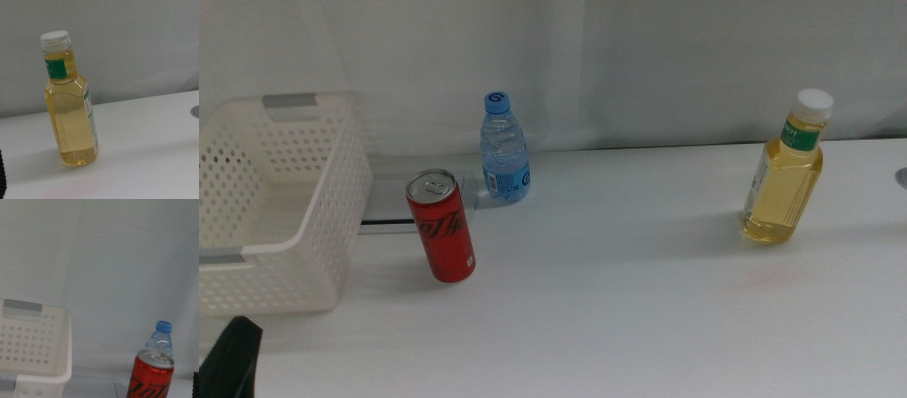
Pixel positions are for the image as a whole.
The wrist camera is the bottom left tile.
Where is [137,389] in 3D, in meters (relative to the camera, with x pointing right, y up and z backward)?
(0.060, -0.143, -0.389)

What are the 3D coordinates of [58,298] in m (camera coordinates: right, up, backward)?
(-0.087, 0.001, -0.532)

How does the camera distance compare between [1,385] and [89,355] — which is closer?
[1,385]

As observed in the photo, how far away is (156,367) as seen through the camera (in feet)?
1.215

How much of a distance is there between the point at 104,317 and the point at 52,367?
0.492 feet

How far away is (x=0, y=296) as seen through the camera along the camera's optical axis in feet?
1.725

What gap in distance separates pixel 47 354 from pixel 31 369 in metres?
0.048

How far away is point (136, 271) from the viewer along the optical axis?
527mm

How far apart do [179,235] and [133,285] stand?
139mm

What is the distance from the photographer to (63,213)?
477 millimetres

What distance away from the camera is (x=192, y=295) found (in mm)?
556

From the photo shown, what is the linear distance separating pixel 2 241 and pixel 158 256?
30.9 centimetres

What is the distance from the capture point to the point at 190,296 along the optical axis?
557 mm

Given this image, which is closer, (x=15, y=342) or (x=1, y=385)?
(x=1, y=385)

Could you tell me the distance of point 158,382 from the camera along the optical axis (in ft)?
1.220

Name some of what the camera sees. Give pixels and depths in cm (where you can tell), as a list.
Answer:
- can (152, 376): 37.1 cm
- dustbin (2, 343): 49.7 cm
- water bottle (160, 339)

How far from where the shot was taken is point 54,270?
0.511 meters

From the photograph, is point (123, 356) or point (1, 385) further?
point (123, 356)
